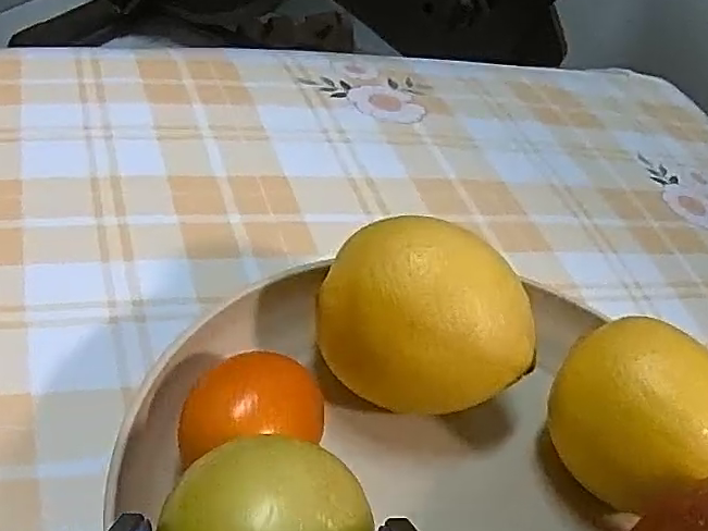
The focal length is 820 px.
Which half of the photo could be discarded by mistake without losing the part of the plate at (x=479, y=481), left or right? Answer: left
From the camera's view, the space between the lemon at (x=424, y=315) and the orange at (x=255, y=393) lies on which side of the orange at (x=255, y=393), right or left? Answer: right
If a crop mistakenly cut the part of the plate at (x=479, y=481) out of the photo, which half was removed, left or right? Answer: right
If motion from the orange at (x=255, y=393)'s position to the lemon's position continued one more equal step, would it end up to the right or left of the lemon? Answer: right
